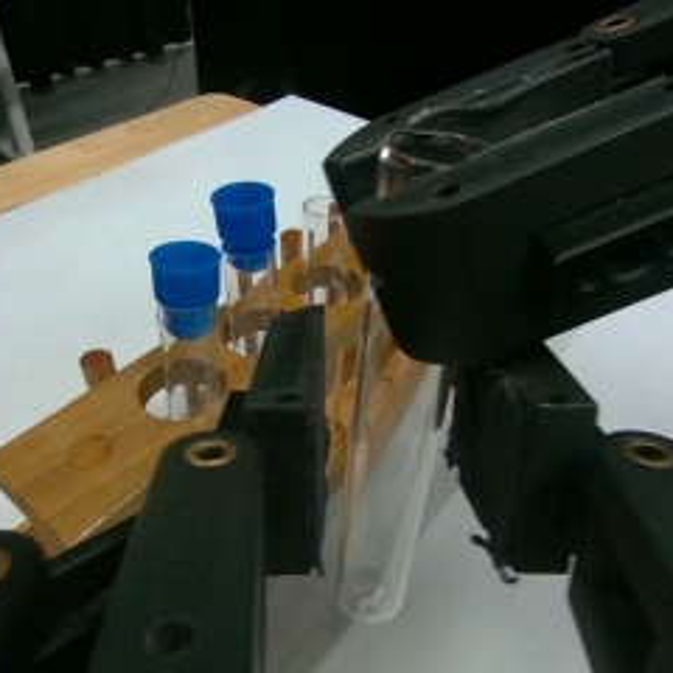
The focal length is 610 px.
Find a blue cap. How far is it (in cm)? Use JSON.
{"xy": [186, 259], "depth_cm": 14.1}
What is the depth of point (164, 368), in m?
0.157
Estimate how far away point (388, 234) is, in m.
0.070
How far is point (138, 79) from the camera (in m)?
2.163
